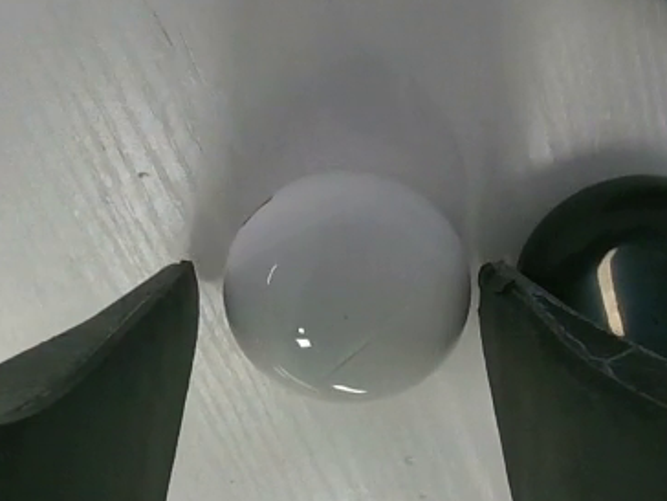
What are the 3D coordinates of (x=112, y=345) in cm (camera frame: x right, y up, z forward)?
(-3.1, -1.3, 10.1)

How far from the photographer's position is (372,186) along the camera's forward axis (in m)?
0.136

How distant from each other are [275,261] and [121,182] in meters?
0.042

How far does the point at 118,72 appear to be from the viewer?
5.59 inches

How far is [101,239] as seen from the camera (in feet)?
0.517

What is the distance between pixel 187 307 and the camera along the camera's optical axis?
146 millimetres

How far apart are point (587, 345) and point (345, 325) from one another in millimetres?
47

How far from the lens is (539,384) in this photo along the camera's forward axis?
0.106m

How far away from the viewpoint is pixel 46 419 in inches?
3.05

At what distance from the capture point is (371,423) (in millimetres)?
176

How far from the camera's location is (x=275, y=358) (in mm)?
139

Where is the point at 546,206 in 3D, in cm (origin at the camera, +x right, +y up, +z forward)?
(4.5, 0.9, 15.0)

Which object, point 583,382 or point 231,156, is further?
point 231,156

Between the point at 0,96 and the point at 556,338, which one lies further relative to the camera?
the point at 0,96

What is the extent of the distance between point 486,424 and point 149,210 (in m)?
0.094

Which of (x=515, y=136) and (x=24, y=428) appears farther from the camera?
(x=515, y=136)

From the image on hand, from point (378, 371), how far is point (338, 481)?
0.191ft

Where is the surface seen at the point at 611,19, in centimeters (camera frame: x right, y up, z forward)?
(5.4, 4.5, 13.4)

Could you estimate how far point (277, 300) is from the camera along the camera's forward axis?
0.134 metres

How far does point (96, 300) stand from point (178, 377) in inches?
1.49

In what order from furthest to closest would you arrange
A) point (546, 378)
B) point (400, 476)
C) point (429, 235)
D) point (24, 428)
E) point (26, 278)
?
point (400, 476), point (26, 278), point (429, 235), point (546, 378), point (24, 428)

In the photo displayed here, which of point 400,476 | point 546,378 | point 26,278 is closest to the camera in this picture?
point 546,378
